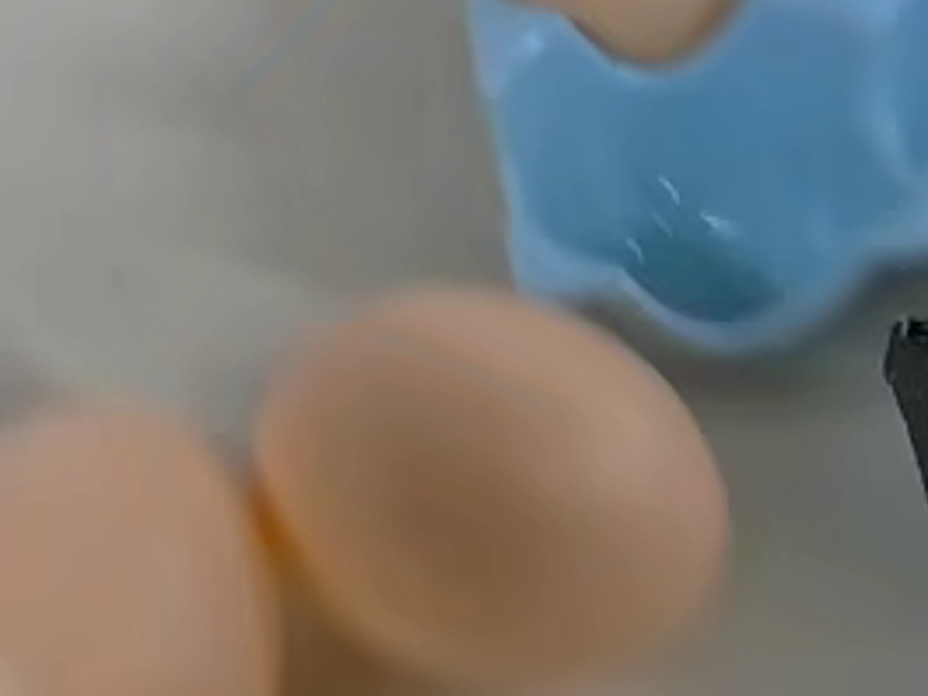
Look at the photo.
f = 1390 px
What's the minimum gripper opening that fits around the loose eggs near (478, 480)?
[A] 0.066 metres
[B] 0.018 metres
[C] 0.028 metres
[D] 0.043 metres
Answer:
D
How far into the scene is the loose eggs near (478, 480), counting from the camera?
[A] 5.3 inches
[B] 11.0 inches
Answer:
A
